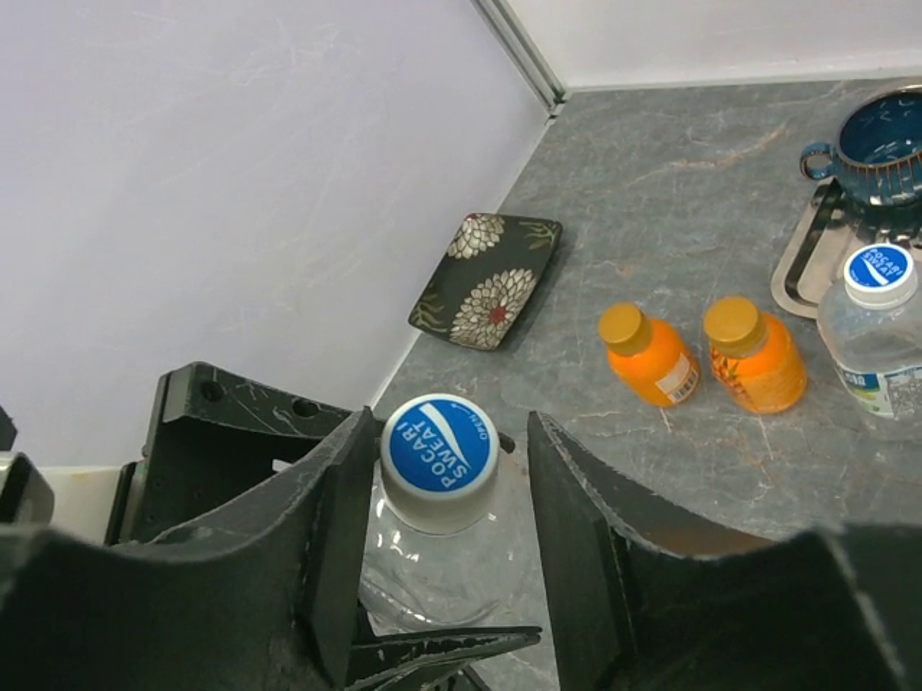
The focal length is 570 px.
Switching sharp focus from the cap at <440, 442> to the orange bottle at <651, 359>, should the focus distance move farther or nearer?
farther
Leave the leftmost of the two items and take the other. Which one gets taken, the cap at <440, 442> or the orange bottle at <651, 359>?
the orange bottle
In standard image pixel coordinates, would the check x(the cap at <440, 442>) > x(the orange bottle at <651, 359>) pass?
no
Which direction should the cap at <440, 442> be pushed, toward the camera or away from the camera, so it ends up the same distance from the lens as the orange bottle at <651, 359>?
away from the camera
